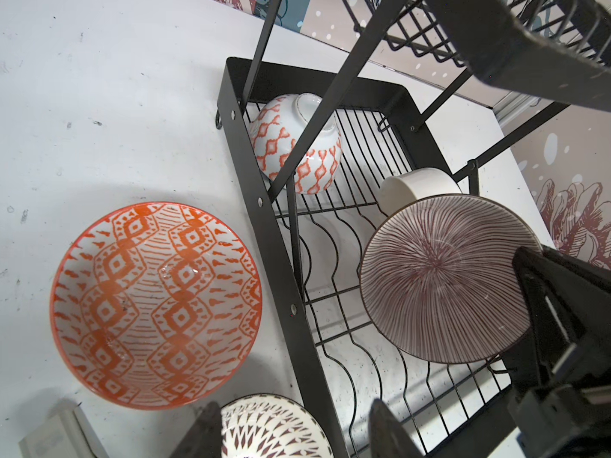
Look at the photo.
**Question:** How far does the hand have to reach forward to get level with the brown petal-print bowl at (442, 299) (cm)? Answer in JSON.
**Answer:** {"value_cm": 12.8}

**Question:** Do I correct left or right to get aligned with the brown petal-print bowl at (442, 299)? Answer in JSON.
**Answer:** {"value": "right"}

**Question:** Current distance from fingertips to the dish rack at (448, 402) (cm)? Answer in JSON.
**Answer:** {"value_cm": 31.5}

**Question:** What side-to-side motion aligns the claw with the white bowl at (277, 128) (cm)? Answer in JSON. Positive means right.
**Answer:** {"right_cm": -1.4}

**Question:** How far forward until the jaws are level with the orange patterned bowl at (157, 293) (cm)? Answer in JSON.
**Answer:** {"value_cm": 11.7}

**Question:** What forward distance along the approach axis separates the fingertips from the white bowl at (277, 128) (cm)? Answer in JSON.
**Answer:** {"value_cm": 25.4}

